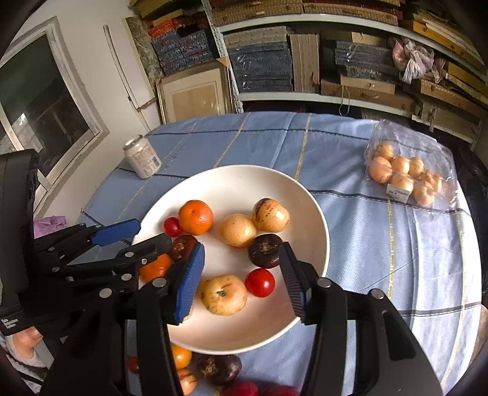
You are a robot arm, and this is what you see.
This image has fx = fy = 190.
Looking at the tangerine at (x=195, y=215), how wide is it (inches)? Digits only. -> 1.8
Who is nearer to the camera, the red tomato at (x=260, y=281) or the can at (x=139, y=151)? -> red tomato
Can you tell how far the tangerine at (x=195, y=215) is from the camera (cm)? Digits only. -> 22.9
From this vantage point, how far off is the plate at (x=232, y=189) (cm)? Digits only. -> 28.8
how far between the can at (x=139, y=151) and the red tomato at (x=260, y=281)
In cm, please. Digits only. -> 34.0
